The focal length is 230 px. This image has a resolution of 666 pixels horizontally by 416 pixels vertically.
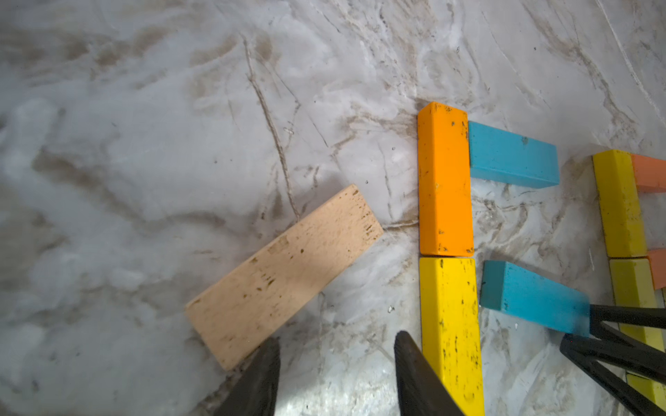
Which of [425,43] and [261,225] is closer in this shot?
[261,225]

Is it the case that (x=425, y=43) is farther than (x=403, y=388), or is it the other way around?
(x=425, y=43)

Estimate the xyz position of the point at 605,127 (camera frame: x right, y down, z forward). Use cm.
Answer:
(27.8, -8.4, 23.6)

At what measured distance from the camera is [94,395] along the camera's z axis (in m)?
0.086

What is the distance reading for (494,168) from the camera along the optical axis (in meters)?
0.152

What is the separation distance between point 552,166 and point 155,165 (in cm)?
25.2

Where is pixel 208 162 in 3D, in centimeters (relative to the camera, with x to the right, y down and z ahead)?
(-5.6, -2.3, 10.9)

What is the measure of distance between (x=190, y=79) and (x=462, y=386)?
19.9cm

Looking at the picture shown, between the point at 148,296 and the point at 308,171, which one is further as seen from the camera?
the point at 308,171

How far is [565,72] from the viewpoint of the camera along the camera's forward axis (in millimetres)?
223

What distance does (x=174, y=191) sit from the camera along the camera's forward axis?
0.337ft

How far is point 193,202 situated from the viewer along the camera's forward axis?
105 mm

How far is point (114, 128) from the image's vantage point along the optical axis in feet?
0.322

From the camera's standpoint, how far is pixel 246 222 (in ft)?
0.365

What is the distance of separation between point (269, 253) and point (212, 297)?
0.026 metres

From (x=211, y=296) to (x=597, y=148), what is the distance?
0.346 meters

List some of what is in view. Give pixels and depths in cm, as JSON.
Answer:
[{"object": "yellow plank", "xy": [450, 324], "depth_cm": 12.6}, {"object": "pale wood plank", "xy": [284, 277], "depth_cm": 10.1}, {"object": "orange plank", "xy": [445, 180], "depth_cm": 13.8}, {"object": "teal plank", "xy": [512, 154], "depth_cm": 16.0}]

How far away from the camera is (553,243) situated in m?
0.187
